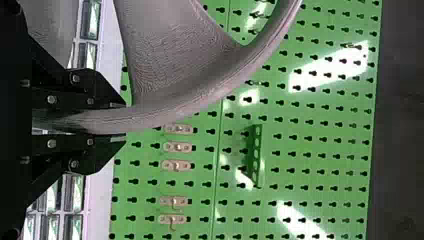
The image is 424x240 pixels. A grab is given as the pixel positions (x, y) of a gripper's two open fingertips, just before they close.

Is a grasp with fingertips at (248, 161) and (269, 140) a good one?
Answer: Yes

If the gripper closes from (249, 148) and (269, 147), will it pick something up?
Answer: Yes

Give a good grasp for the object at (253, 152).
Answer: [[247, 142], [268, 165]]

